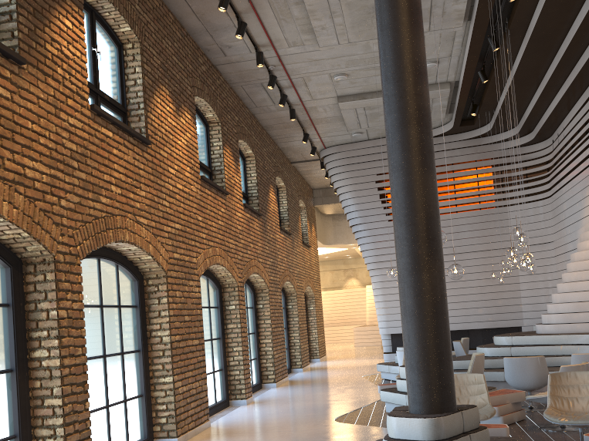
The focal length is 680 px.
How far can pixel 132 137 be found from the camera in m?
8.22

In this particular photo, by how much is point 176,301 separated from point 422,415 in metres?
4.73

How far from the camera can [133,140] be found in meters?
8.20

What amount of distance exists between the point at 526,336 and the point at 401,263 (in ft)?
24.9

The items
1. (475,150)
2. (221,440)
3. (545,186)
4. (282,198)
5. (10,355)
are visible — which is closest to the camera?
(10,355)

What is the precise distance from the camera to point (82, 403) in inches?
244

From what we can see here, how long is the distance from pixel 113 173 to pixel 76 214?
1.09 metres

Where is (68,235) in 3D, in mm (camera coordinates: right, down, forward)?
(-2109, 142, 6320)

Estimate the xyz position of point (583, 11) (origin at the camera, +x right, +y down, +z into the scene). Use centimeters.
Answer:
(421, -302, 1034)

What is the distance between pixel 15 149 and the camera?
560cm

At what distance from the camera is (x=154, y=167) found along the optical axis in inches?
346

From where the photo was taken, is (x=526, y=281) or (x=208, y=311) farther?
(x=526, y=281)

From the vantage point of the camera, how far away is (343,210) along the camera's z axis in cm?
3064

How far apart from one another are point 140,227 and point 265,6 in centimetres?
418

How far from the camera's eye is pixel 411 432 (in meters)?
5.04

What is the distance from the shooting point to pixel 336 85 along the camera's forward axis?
46.1 ft

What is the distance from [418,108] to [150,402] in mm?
5270

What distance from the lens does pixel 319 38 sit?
11.4m

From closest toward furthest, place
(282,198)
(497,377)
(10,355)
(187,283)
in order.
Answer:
(10,355) → (187,283) → (497,377) → (282,198)

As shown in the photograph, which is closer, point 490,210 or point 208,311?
point 208,311

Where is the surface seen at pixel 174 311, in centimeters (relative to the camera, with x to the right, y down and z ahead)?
(-159, 121, 891)

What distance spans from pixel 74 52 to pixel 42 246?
2.15 metres

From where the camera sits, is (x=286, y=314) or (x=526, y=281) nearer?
(x=526, y=281)
